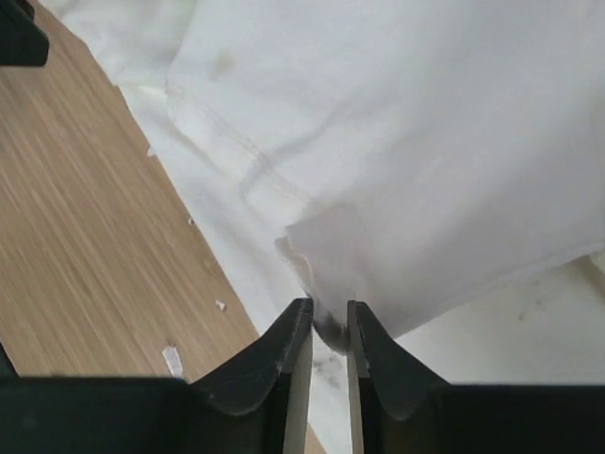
- What's the depth to the point at 552,78?
1: 0.60 m 2: 0.31 m 3: 0.16 m 4: 0.08 m
- 3
- If you stretched a string from the point at 495,159 straight to the point at 335,371, how long would it be?
1: 0.11 m 2: 0.05 m
- 1
- What depth does the camera see the point at 317,416 at?
1: 0.87 m 2: 0.21 m 3: 0.43 m
- 2
- Please determine whether the point at 335,371 is closer to the camera than the point at 542,275.
1: No 2: Yes
- 1
